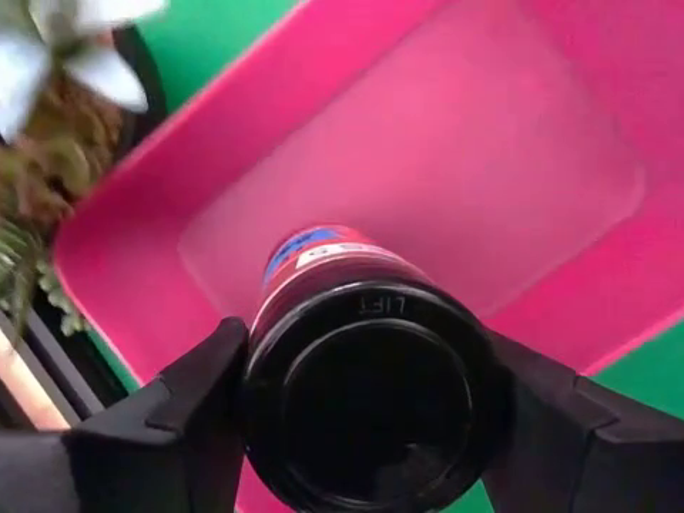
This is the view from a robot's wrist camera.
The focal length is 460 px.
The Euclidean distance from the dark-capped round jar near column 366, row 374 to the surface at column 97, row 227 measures 4 inches.
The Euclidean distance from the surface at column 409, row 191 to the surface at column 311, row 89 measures 2 inches.
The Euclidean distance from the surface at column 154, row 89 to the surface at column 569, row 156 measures 6 inches.
